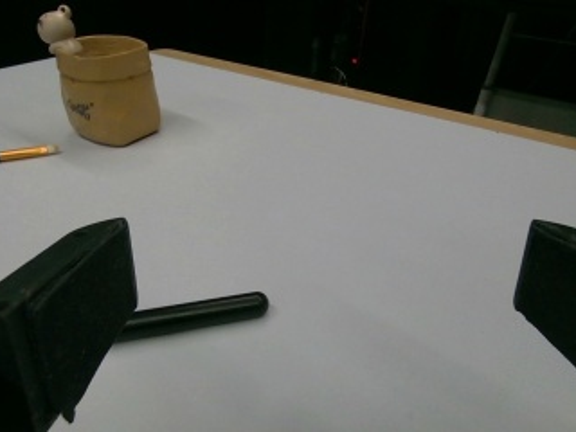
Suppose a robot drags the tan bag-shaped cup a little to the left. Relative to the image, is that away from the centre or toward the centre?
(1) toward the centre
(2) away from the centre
(2) away from the centre
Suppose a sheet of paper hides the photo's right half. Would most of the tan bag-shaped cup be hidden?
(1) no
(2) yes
(1) no
